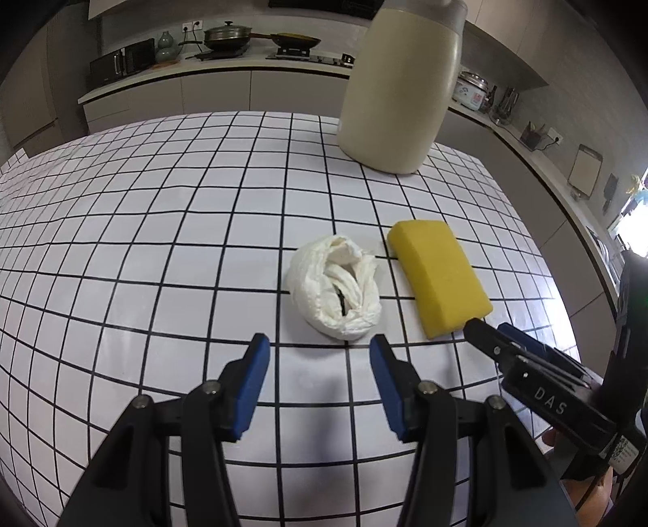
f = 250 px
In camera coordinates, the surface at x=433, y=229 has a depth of 201mm.
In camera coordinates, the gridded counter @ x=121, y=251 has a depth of 167mm.
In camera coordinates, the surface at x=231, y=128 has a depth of 299mm.
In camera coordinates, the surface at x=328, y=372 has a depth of 147mm.
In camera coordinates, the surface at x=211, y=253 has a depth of 181mm.
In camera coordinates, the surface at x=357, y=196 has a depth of 246mm.
